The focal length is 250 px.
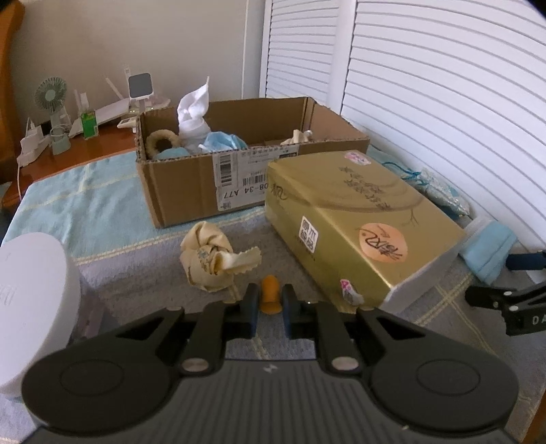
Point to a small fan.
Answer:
(51,95)

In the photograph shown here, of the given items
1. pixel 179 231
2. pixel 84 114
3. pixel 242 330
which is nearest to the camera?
pixel 242 330

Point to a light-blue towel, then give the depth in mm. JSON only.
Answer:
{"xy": [85, 205], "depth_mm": 233}

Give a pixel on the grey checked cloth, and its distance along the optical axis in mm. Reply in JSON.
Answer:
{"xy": [137, 283], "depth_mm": 168}

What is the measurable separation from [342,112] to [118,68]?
714mm

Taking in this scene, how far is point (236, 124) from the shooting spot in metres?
0.308

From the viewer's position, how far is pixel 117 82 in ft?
2.037

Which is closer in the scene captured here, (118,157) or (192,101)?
(192,101)

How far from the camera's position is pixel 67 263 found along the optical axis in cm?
9.3

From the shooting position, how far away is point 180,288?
0.555 feet

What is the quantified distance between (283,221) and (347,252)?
0.072 m

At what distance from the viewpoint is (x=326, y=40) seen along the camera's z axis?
1.509 feet

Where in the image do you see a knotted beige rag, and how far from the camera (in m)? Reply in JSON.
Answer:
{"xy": [213, 261], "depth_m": 0.149}

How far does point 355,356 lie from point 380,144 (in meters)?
0.427

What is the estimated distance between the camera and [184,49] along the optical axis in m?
0.660

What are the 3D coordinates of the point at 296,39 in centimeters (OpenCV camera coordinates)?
(7.5, -53.2, 56.1)

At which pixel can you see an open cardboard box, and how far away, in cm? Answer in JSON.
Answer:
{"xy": [191, 191], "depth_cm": 19.8}

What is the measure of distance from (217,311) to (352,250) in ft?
0.253

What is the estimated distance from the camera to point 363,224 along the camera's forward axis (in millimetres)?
138

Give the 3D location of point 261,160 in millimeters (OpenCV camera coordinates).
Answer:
(-7, -57, 205)

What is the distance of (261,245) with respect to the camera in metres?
0.204

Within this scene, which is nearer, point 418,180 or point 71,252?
point 71,252

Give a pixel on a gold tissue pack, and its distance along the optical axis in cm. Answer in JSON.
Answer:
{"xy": [358, 225], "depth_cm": 13.7}
